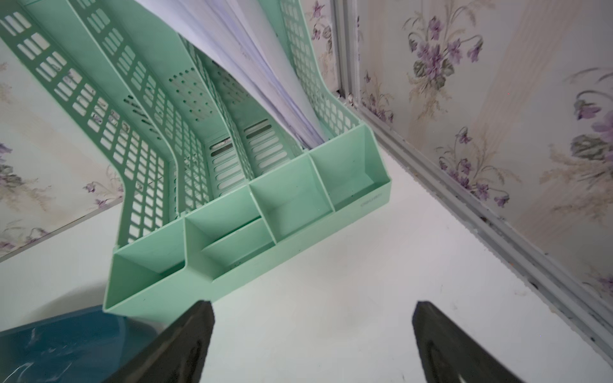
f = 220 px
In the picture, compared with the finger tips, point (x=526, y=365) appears lower.
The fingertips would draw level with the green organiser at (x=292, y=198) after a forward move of 20.9 centimeters.
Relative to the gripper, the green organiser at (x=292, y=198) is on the left.
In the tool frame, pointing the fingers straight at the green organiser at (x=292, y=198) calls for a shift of 2.3 centimeters to the left and 6.0 centimeters down.
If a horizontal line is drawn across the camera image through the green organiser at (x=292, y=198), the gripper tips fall below it.
